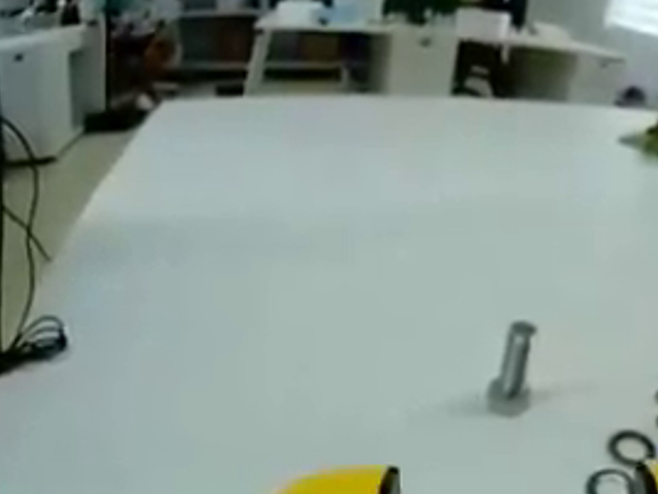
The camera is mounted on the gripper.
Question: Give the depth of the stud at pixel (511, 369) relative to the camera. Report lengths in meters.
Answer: I'd say 0.335 meters.

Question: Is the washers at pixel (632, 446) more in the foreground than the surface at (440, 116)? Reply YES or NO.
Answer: YES.

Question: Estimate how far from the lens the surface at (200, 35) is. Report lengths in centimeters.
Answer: 505.1 centimeters, roughly.

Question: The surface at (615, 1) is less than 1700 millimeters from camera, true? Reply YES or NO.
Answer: NO.

